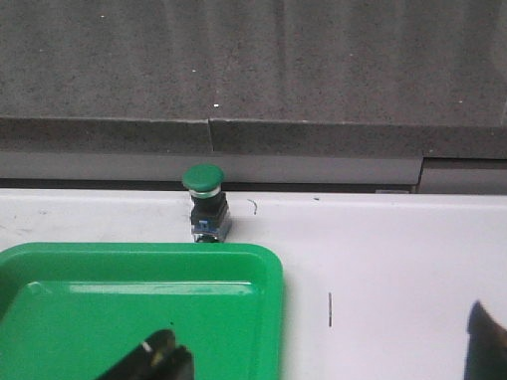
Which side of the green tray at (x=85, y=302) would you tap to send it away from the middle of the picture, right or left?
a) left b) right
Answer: b
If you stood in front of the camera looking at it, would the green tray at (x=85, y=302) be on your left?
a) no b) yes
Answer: a
